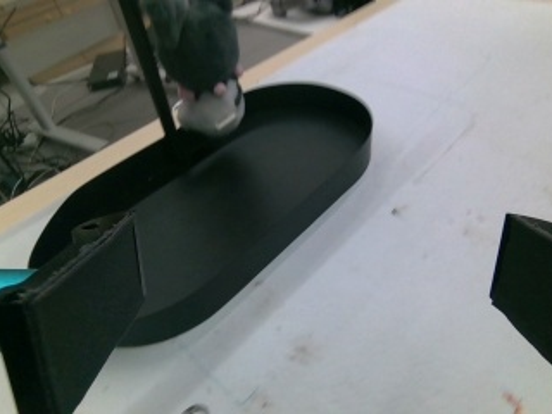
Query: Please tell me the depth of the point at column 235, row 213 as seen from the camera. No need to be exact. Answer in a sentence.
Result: The distance between the lens and the point at column 235, row 213 is 30 cm.
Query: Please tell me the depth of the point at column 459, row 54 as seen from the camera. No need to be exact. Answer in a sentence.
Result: The distance between the lens and the point at column 459, row 54 is 45 cm.
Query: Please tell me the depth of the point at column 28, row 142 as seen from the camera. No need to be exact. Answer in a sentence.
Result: The distance between the lens and the point at column 28, row 142 is 168 cm.
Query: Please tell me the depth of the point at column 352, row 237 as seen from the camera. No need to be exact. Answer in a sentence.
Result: The distance between the lens and the point at column 352, row 237 is 26 cm.
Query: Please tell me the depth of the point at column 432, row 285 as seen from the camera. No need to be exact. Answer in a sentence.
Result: The distance between the lens and the point at column 432, row 285 is 23 cm.
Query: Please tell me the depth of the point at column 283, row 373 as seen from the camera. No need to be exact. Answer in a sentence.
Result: The distance between the lens and the point at column 283, row 373 is 20 cm.
